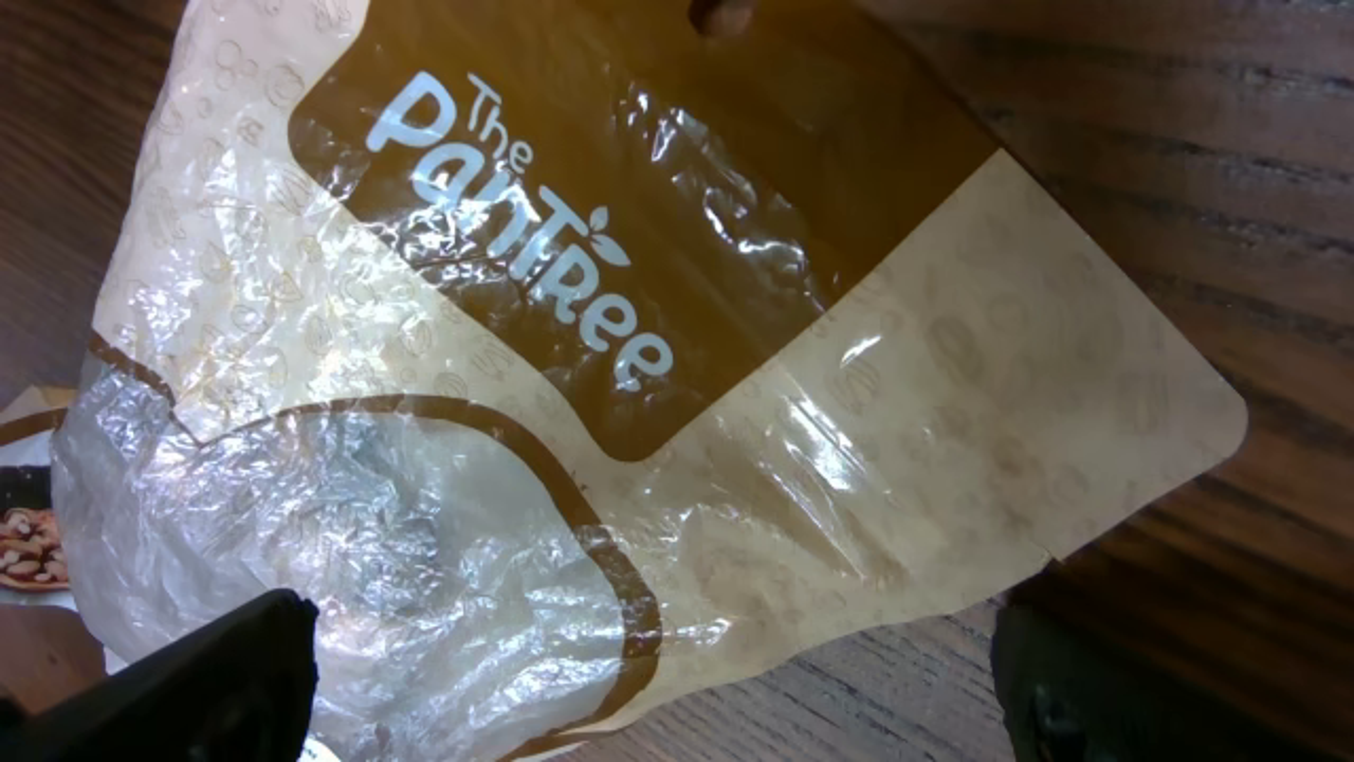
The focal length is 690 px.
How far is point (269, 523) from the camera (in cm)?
11.7
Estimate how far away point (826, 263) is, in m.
0.088
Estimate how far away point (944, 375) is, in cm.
8.9
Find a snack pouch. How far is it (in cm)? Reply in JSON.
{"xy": [627, 363], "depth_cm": 9.8}
